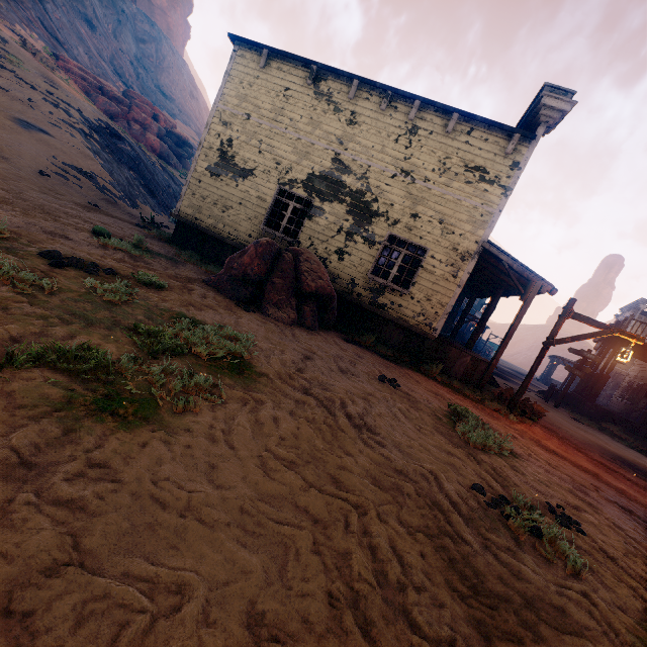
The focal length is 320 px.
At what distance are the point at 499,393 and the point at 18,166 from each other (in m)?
17.1

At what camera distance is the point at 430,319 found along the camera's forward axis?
998 centimetres

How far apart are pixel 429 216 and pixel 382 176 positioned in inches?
75.8

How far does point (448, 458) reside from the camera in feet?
13.1

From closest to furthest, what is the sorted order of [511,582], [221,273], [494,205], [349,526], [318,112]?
[349,526] → [511,582] → [221,273] → [494,205] → [318,112]

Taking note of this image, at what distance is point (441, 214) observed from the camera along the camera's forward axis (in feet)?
31.9

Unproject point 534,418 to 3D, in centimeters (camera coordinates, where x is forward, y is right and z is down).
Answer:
(867, 565, 253)

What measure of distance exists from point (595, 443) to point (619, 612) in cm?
1075

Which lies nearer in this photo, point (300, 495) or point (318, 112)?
point (300, 495)

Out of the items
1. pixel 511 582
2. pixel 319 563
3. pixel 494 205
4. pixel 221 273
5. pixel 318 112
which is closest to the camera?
pixel 319 563

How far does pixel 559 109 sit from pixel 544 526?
10312 mm

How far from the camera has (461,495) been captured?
324cm

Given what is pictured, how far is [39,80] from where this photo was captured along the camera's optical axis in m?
18.8

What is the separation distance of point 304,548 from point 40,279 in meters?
3.96

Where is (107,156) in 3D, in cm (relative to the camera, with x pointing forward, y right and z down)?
(1920, -1281, -993)

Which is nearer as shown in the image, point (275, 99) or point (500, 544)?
point (500, 544)

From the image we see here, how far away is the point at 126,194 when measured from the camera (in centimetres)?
1845

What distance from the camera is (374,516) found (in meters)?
2.33

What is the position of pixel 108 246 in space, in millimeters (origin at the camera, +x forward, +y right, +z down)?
(6930, -4602, -1657)

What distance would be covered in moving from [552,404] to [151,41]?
81901 mm

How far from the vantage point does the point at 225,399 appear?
119 inches

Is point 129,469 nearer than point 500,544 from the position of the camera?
Yes

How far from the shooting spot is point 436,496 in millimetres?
3004
